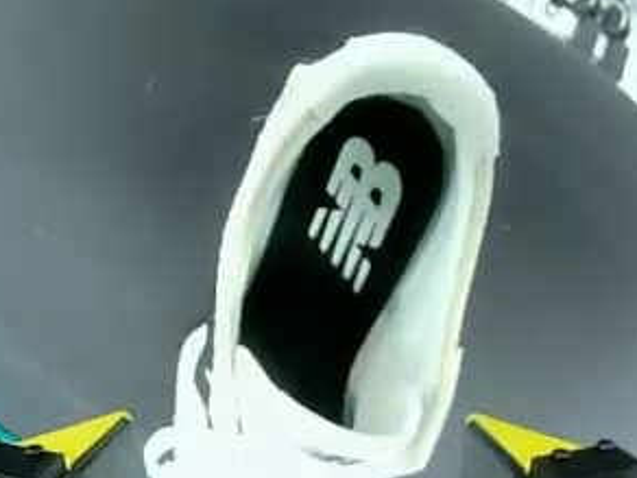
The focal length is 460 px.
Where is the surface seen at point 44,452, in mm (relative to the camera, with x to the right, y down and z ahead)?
(-52, 41, 70)

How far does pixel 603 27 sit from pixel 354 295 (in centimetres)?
91.0

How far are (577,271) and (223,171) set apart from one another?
0.199 m

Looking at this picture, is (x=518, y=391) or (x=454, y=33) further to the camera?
(x=518, y=391)

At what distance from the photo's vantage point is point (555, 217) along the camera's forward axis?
22.4 centimetres

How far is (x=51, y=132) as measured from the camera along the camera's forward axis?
220 mm

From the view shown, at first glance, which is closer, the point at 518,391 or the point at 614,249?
the point at 614,249

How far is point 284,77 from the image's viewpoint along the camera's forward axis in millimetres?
213

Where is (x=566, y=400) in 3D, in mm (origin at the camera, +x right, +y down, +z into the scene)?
(158, 101, 250)

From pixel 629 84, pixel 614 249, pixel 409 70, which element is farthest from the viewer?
pixel 629 84

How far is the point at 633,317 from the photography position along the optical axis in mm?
236

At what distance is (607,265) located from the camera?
0.229 metres

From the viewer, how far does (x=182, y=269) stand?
0.236m

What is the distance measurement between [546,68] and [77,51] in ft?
0.814

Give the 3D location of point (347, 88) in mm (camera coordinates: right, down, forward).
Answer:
(8, -41, 122)

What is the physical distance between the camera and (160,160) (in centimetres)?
22.3

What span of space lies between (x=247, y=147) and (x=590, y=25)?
34.68 inches

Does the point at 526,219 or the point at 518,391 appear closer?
the point at 526,219

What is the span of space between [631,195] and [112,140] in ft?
0.946

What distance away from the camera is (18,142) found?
222 millimetres

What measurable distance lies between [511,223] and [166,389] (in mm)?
216

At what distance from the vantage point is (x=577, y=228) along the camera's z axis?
0.739 feet

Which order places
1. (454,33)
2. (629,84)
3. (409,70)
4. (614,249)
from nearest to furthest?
(409,70) < (454,33) < (614,249) < (629,84)
